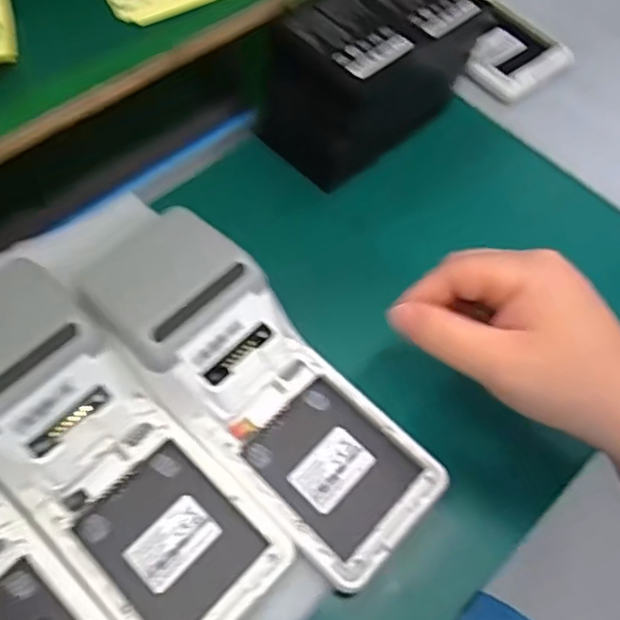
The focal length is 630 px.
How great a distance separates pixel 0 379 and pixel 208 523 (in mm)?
119

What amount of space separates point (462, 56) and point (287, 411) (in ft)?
0.870

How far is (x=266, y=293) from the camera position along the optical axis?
0.329m

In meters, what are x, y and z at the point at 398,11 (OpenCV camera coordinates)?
(0.055, -0.184, 0.387)

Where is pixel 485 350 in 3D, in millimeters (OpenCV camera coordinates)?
(76, 18, 279)

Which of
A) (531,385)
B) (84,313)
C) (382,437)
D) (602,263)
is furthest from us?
(602,263)

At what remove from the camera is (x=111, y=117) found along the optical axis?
442mm

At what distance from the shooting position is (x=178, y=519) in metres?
0.310

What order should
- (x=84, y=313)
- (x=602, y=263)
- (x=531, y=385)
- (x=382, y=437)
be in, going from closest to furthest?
(x=531, y=385) < (x=84, y=313) < (x=382, y=437) < (x=602, y=263)

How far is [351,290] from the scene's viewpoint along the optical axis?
44.9 cm

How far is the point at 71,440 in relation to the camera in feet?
0.964

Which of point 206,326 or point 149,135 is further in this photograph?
point 149,135

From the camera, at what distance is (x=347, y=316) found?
455 millimetres

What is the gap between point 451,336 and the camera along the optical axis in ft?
0.937

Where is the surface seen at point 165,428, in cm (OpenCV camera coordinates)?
(-7.4, 6.1, 32.4)

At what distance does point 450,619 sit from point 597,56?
0.431m

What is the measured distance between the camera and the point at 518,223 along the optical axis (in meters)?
0.451

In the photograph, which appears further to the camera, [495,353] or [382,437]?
[382,437]

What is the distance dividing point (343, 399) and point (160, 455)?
100 mm

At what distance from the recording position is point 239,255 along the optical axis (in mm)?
321

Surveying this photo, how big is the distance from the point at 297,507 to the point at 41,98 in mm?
249

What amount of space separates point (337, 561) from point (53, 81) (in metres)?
0.282

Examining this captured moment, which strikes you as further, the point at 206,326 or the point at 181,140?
the point at 181,140
